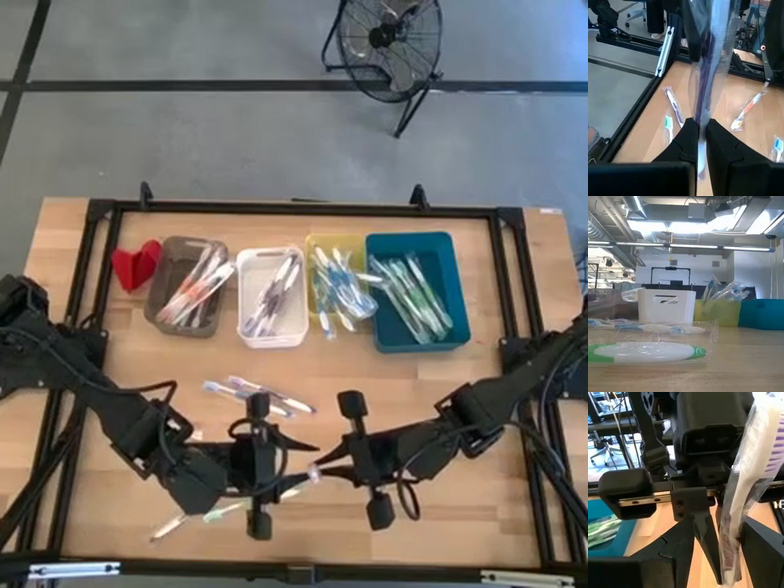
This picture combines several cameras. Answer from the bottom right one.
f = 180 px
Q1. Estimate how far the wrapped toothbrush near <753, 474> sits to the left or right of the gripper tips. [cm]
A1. right by 1.5 centimeters

